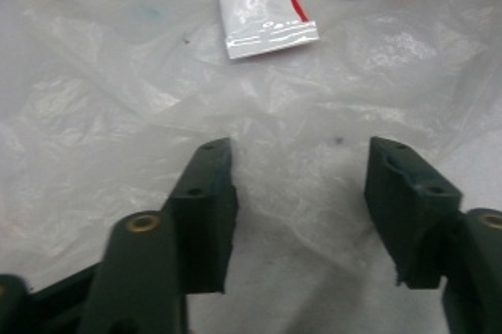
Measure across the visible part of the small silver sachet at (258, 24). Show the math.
Actual size ≈ 3.3 cm
Opposite edges: (224, 30), (307, 18)
Size in pixels = √((307 − 224)² + (30 − 18)²) = 84 px
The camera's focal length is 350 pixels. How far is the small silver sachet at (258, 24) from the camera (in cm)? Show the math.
Distance = focal length × actual size / size in pixels = 350 × 3.3 / 84 = 13.8 cm
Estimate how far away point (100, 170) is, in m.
0.107
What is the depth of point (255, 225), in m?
0.102
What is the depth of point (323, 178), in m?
0.110
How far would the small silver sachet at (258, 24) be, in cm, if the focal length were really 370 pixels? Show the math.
Distance = focal length × actual size / size in pixels = 370 × 3.3 / 84 = 14.5 cm
